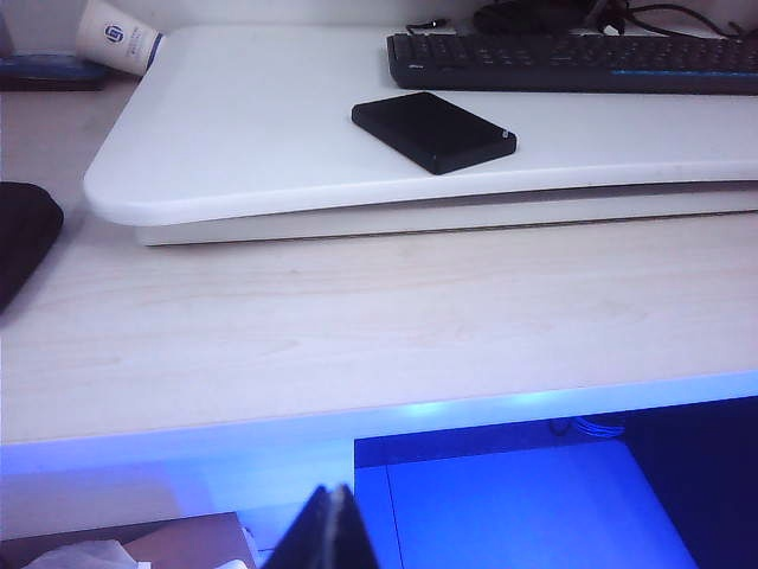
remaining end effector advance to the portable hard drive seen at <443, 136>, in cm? 34.2 centimeters from the fingertips.
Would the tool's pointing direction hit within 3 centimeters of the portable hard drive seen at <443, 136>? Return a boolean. false
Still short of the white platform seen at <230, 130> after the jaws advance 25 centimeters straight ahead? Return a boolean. true
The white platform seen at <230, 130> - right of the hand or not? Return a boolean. false
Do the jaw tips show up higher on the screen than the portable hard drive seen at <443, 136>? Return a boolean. False.
